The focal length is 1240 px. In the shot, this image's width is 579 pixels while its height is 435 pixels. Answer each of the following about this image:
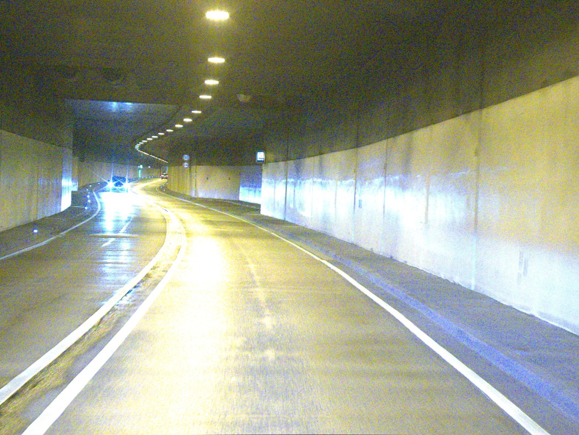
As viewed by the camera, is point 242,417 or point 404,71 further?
point 404,71

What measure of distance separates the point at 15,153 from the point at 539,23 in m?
21.6

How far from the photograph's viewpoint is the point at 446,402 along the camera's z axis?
8.99 m

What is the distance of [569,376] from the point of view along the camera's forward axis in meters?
9.40

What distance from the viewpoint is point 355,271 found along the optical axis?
73.8 feet

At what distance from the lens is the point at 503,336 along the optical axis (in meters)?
12.0

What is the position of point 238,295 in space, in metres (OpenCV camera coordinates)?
(-0.73, 1.10, 17.69)

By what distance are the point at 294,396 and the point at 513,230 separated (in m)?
7.66

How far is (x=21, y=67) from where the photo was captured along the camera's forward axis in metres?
34.9

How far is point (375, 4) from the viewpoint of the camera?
74.9 ft

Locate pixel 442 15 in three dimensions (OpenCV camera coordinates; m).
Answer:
(2.77, -3.63, 22.40)

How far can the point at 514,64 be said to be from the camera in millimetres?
16509

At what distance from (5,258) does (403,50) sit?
31.8 ft

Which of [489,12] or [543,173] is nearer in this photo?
[543,173]

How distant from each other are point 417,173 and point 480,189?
6.67 meters

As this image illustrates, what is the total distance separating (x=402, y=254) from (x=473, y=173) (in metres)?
6.88

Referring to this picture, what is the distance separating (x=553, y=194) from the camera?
14183 millimetres

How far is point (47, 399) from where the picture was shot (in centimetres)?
908

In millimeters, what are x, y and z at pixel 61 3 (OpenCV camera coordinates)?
(-4190, -3916, 22821)

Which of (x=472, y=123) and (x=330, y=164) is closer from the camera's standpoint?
(x=472, y=123)

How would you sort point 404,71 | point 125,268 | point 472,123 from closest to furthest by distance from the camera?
point 472,123
point 125,268
point 404,71

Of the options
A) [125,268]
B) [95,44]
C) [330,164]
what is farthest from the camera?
[330,164]

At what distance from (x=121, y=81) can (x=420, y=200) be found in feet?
74.3
